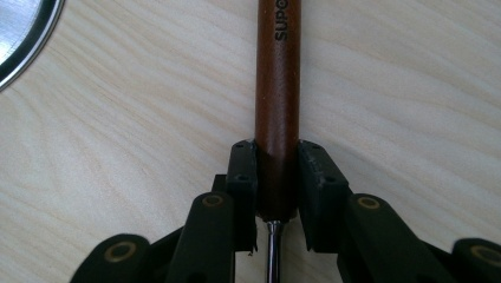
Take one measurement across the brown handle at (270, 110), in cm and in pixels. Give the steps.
Real size ≈ 1.4 cm
Endpoints: (255, 110), (297, 111)
Apparent size = √((297 − 255)² + (111 − 110)²) = 42 px
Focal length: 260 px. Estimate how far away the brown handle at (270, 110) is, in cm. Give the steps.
Distance from the camera = focal length × real size / apparent size = 260 × 1.4 / 42 = 8.7 cm
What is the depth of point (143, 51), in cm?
11.7
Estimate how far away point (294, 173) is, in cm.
8.5
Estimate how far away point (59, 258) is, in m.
0.114
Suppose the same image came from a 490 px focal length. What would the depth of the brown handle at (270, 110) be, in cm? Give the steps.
Distance from the camera = focal length × real size / apparent size = 490 × 1.4 / 42 = 16.3 cm
